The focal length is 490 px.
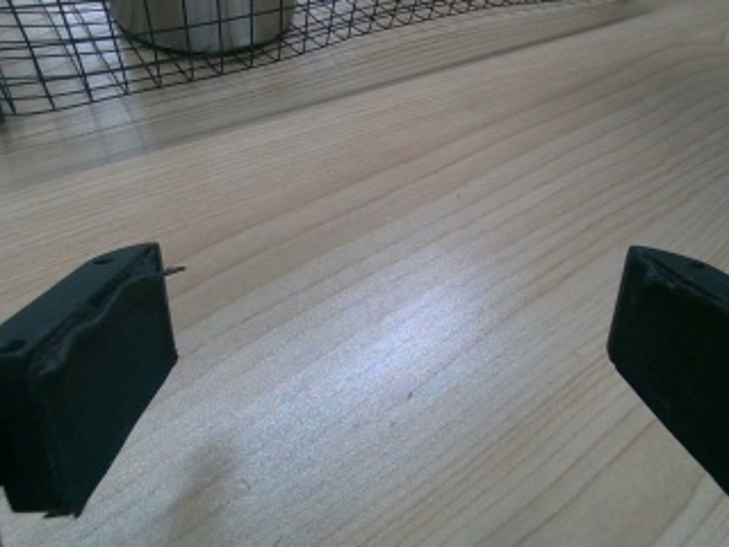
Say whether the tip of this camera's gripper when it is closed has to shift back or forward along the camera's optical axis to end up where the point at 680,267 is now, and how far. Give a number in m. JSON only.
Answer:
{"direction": "back", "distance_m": 0.029}

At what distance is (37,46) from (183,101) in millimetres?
72

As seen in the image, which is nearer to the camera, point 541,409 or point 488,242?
point 541,409

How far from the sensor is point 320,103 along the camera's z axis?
212 millimetres

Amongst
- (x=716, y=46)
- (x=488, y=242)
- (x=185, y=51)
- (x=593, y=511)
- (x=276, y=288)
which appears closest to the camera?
(x=593, y=511)

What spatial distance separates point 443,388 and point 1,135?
0.179 metres

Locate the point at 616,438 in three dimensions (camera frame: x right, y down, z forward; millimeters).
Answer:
(71, 47, 140)

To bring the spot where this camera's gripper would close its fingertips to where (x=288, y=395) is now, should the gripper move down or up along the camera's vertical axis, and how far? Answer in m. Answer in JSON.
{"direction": "down", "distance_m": 0.027}

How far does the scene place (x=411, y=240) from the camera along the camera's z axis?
0.173 metres

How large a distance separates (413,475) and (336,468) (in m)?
0.020

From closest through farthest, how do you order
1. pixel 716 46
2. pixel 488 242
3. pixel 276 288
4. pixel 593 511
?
pixel 593 511, pixel 276 288, pixel 488 242, pixel 716 46

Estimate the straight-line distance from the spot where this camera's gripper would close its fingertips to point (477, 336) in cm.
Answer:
5.0

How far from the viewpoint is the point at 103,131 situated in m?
0.185

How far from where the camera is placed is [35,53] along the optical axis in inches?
8.09

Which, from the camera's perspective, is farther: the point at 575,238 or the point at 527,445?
the point at 575,238

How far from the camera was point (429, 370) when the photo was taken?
0.145m

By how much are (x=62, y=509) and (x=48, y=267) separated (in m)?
0.104

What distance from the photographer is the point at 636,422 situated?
0.144 m

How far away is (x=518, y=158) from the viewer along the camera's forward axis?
208 mm

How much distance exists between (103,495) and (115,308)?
2.51 inches

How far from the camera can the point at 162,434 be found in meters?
0.124

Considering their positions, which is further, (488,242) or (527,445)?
(488,242)

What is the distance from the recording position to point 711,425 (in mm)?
75

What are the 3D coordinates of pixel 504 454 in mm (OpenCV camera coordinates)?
(38, 49, 133)

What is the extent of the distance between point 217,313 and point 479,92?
0.537ft

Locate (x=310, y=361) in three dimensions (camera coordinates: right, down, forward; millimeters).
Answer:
(-15, 25, 141)

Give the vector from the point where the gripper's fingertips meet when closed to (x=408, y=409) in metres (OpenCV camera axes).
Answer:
(0.003, 0.031, 0.024)
